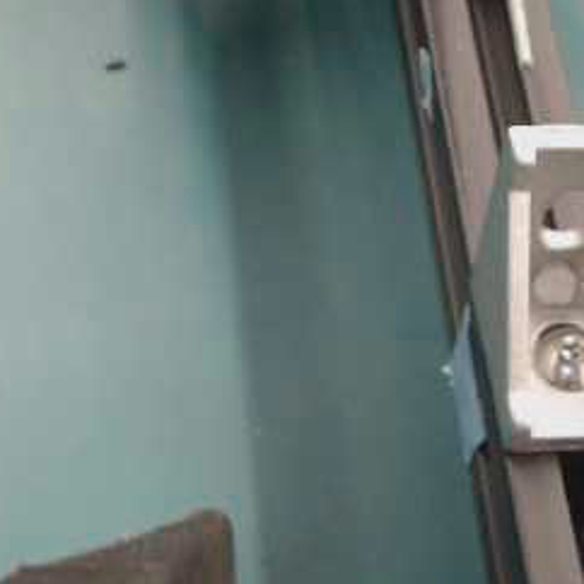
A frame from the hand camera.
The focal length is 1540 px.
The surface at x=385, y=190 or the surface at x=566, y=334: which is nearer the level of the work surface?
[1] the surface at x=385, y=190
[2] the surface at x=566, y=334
1
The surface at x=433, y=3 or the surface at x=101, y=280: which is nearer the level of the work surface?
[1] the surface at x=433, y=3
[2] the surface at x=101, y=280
2
